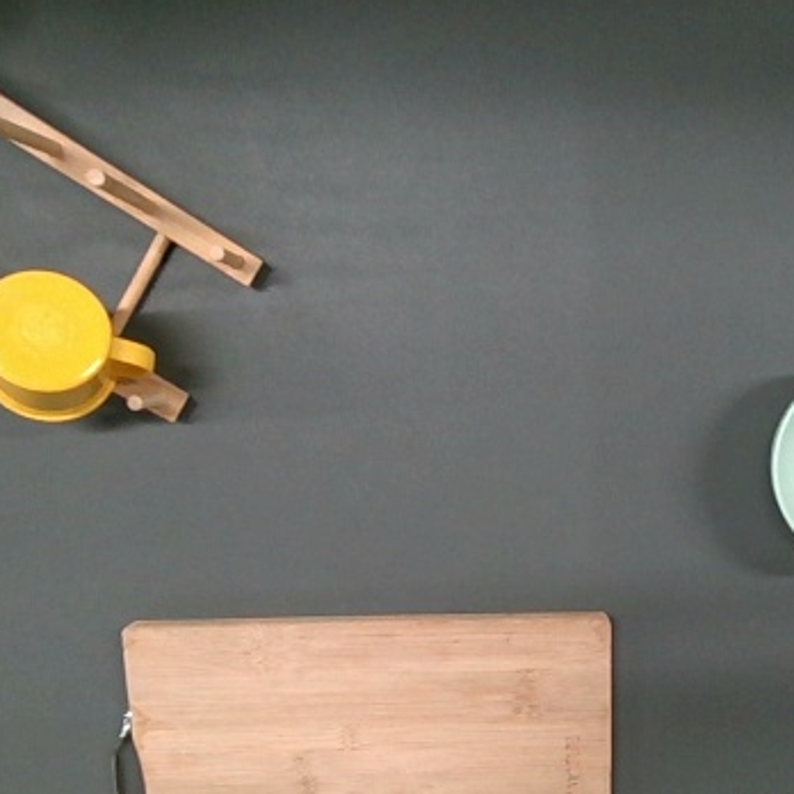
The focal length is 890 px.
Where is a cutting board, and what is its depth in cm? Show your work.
Location: (395, 779)
Endpoints: (147, 782), (610, 773)
Size in pixels = √((610 − 147)² + (782 − 773)²) = 463 px
Real size ≈ 32.3 cm
Depth = focal length × real size ÷ size in pixels = 890 × 32.3 ÷ 463 = 62.1 cm
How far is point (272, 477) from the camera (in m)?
0.590
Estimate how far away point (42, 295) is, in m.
0.463
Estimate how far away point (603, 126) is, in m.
0.556
